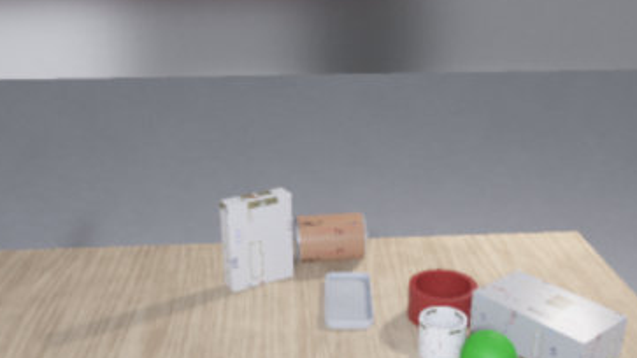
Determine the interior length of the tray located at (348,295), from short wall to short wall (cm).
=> About 13.8 centimetres.
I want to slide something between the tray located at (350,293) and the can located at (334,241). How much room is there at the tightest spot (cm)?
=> About 3.5 centimetres.
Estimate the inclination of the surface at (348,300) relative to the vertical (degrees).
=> About 90 degrees.
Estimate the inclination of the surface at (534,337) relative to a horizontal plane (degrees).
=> About 90 degrees.
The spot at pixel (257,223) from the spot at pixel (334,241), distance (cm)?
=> About 13.2 centimetres.
